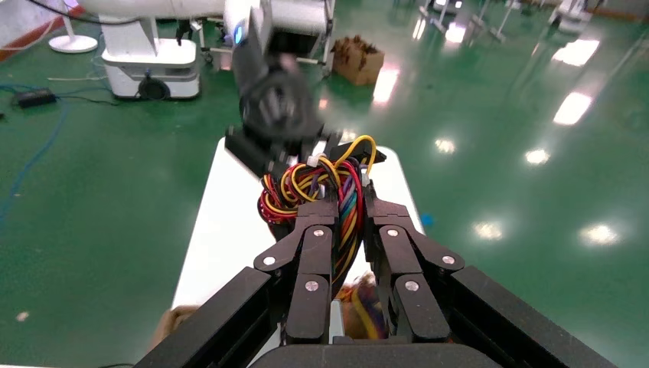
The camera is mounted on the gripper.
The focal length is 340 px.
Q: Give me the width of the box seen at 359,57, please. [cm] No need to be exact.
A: Maybe 49 cm.
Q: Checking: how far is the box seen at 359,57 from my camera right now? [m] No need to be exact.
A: 2.99 m or so.
